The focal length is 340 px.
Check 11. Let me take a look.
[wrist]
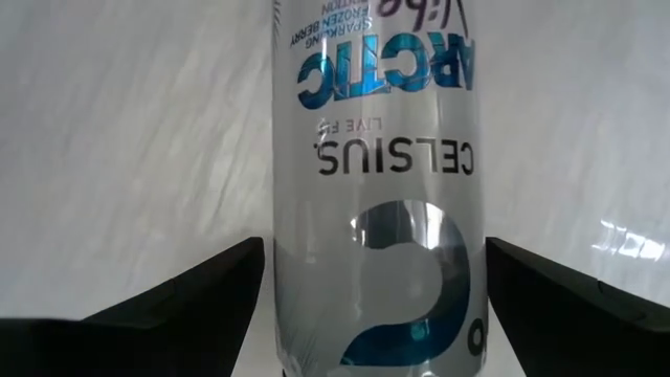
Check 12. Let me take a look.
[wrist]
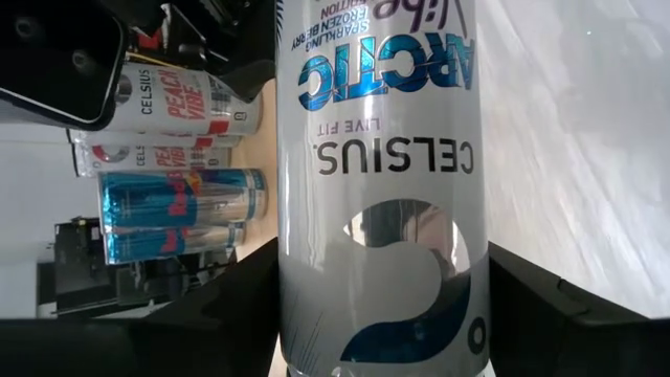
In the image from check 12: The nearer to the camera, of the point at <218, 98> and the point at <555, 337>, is the point at <555, 337>.
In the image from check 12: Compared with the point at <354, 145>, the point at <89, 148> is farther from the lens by 0.265 m.
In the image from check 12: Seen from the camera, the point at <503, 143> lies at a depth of 0.277 m.
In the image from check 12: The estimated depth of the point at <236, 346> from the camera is 0.066 m.
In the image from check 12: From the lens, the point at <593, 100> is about 0.223 m away.
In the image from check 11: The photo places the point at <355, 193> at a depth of 0.079 m.
